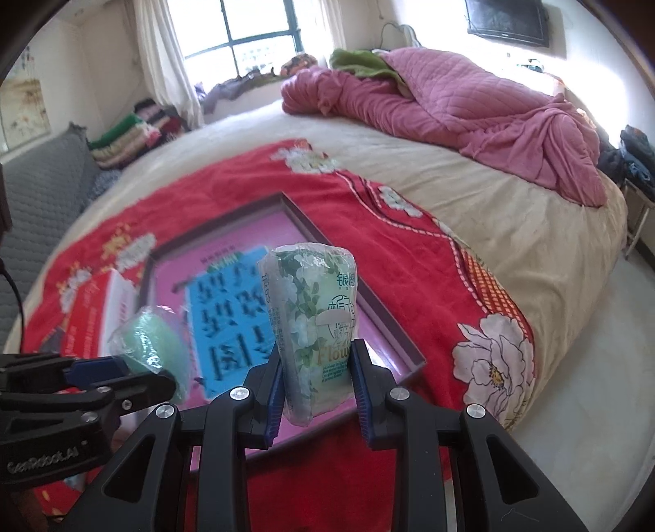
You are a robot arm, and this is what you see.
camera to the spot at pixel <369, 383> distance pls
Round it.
9 centimeters.
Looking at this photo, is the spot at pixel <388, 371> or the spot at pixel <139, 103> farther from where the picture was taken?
The spot at pixel <139, 103>.
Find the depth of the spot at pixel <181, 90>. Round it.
164 centimeters.
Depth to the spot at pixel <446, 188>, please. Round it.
35 centimeters.
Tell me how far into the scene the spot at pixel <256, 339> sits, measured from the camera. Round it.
22 centimeters.
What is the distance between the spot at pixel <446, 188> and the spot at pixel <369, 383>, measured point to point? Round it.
37 centimeters.
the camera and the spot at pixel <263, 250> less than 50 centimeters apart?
Yep.
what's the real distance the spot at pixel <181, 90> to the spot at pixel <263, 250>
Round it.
260 centimeters.
